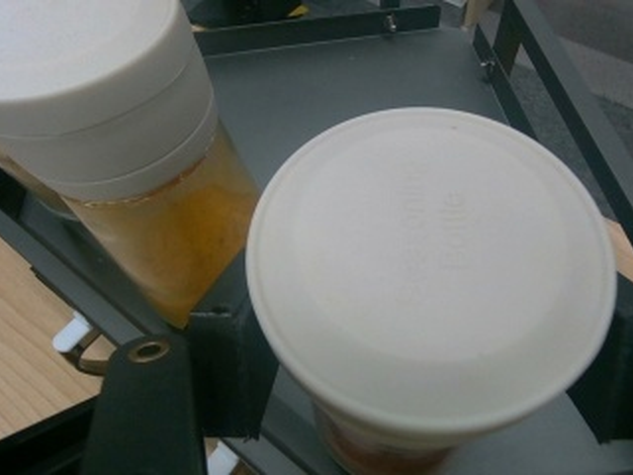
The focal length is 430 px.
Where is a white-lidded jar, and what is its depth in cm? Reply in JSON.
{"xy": [82, 86], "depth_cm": 8.3}
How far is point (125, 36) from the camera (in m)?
0.089
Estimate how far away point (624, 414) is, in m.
0.073
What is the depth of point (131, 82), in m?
0.088
